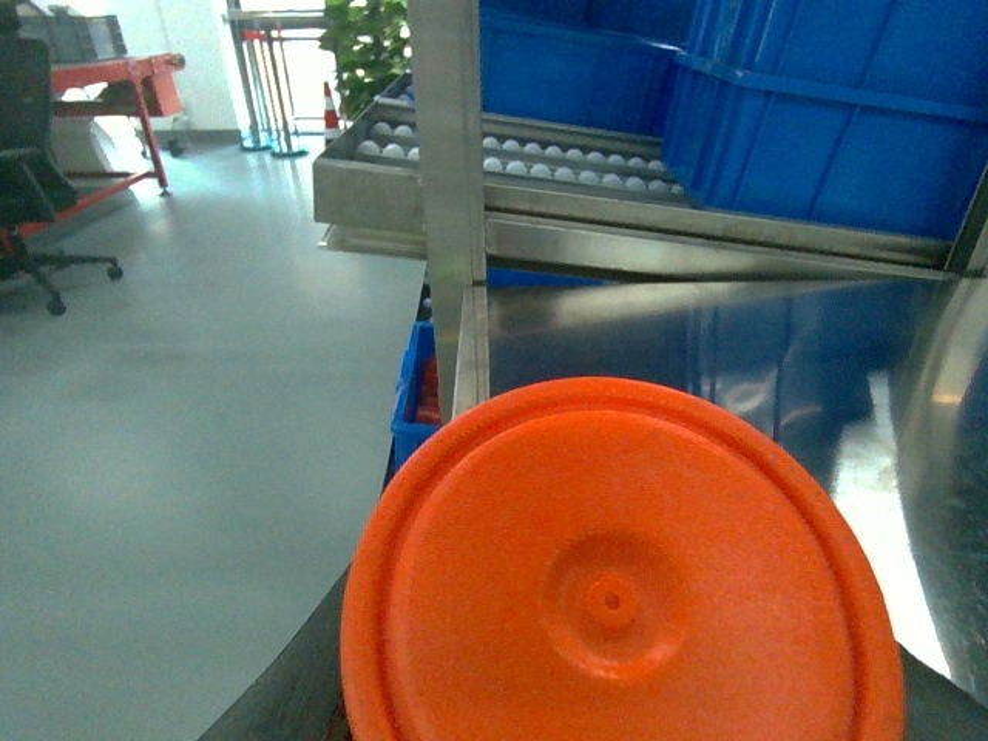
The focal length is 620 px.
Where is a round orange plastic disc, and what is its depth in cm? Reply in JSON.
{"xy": [598, 562], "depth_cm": 6.7}
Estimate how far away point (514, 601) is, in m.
0.07
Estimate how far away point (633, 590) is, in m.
0.07
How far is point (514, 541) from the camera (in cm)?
6.6
